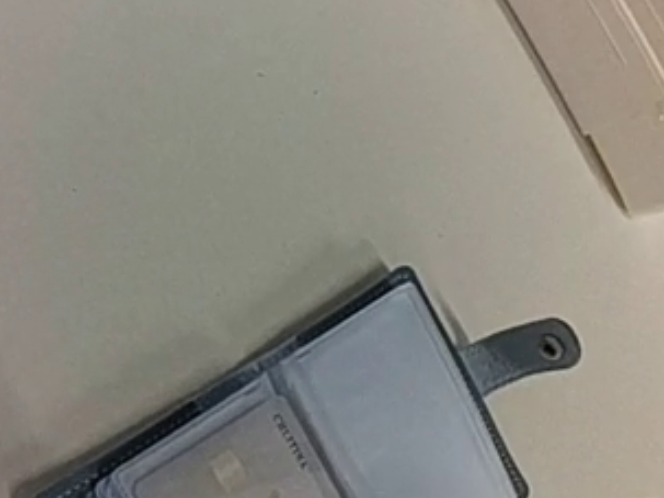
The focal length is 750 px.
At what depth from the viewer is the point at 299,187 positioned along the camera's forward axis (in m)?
0.264

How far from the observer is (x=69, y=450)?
0.614 ft

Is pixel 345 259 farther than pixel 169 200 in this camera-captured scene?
Yes

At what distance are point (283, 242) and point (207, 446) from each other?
82mm

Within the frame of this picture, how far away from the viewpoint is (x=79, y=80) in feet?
0.730

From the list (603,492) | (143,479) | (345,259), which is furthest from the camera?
(603,492)

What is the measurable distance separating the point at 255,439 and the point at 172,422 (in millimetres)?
24

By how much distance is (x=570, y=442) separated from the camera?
315mm

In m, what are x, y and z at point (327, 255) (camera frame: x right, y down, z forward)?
(-0.002, 0.002, 0.263)

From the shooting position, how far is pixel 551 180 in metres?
0.368

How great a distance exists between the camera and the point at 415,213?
29.7 centimetres

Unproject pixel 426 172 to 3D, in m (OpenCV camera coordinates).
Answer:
(0.039, -0.032, 0.310)

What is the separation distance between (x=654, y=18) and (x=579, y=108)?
0.306 ft

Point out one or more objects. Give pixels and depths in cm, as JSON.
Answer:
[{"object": "tray", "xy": [610, 49], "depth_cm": 37.0}, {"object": "card holder", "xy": [467, 389], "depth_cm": 25.9}]

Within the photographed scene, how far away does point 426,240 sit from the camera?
0.973ft

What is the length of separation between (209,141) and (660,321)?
0.284 meters

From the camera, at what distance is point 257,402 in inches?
8.31

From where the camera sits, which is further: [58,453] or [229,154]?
[229,154]
